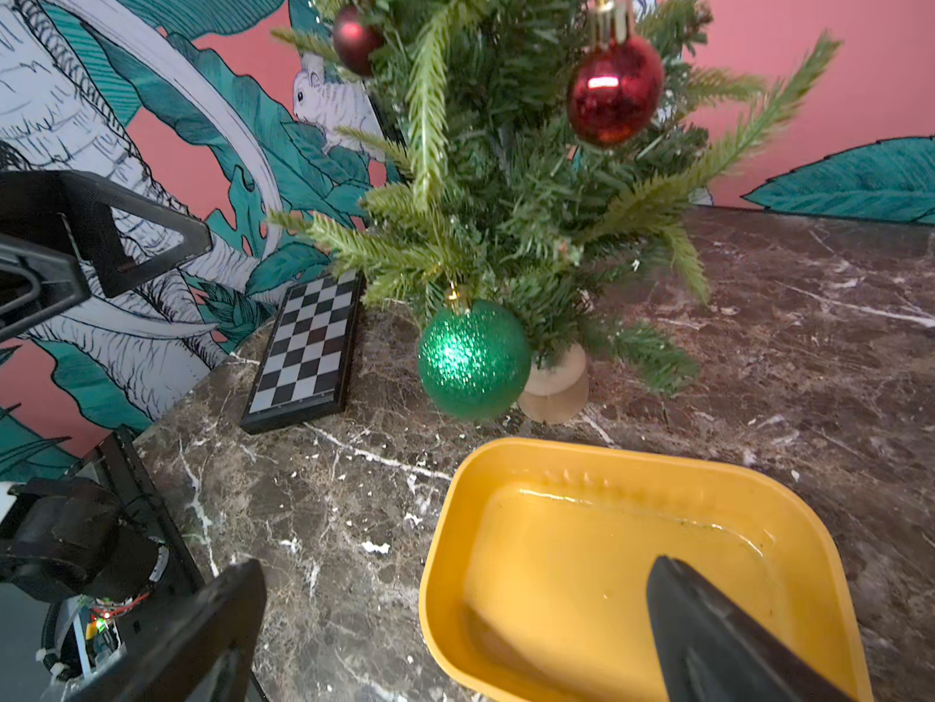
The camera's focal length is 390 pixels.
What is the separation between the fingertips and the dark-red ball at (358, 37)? around 199 mm
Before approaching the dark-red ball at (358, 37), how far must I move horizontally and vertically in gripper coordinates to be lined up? 41 mm to the left, 129 mm up
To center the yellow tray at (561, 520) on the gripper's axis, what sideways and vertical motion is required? 94 mm to the right, 175 mm down
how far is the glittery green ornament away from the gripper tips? around 97 mm
